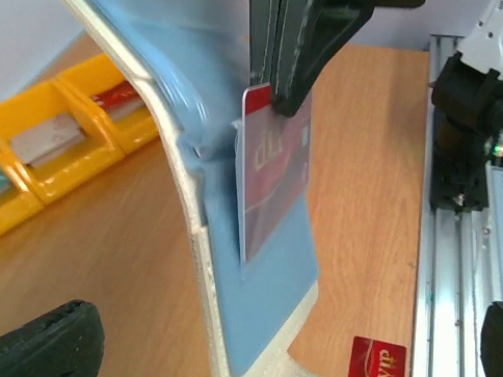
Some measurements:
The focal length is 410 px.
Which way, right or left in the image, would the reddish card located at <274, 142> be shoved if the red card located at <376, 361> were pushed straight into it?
Left.
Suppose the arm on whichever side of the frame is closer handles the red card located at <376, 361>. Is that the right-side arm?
Yes.
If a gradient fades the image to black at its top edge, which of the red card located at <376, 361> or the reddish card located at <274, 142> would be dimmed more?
The reddish card.
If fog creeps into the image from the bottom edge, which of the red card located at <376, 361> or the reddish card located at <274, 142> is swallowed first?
The red card.
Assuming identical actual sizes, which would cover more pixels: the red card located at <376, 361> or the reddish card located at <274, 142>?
The reddish card.
